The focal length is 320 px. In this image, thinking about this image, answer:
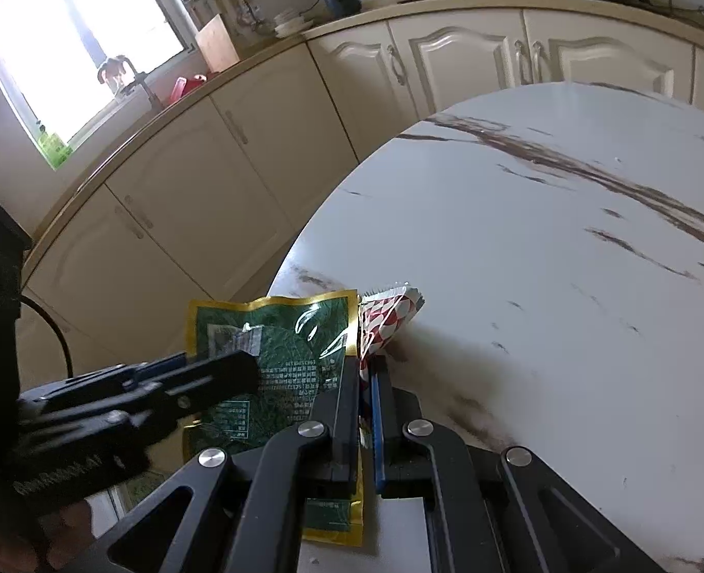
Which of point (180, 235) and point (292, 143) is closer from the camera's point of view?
point (180, 235)

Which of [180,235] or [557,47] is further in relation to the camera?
[180,235]

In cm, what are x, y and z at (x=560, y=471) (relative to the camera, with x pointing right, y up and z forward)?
(6.9, -6.2, 7.5)

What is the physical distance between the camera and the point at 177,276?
986 mm

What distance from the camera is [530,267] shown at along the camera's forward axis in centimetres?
12.7

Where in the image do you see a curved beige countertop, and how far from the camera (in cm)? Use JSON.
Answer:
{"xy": [241, 70], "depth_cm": 81.9}

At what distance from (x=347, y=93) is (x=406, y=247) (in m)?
1.089

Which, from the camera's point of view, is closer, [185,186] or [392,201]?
[392,201]

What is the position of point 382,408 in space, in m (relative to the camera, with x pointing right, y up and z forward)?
(0.009, -0.035, 0.087)

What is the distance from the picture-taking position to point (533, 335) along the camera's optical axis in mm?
109

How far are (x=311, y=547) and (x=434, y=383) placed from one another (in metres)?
0.080

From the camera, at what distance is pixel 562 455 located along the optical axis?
78 mm

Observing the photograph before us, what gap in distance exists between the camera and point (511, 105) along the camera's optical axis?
0.222 m

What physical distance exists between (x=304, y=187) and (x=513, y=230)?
1150 millimetres

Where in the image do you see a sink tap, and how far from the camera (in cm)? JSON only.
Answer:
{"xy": [143, 84], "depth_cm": 94.0}

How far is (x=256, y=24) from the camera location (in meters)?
1.157

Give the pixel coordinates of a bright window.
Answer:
(75, 31)

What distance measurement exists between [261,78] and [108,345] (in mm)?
1059

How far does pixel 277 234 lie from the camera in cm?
120.7

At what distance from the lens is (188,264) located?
0.999m

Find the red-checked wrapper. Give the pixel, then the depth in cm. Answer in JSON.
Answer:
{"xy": [388, 322], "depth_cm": 10.9}
